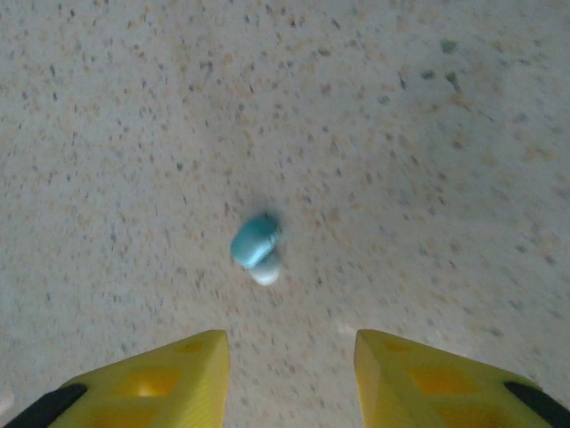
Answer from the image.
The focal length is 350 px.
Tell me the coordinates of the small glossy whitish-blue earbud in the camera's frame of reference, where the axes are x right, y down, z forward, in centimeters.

[-1.3, 1.1, 13.3]

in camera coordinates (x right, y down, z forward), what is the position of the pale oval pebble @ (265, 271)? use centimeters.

[-0.8, 2.2, 14.3]

